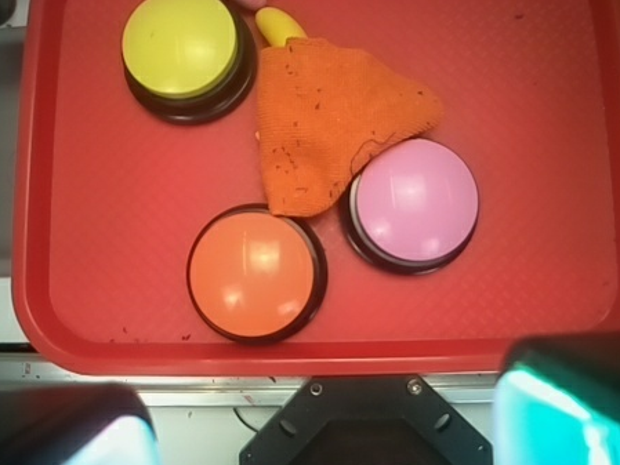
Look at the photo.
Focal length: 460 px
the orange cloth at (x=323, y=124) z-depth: 27.2cm
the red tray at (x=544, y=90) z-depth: 31.2cm
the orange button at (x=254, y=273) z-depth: 27.1cm
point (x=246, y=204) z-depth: 30.4cm
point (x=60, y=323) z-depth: 30.6cm
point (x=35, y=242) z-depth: 30.5cm
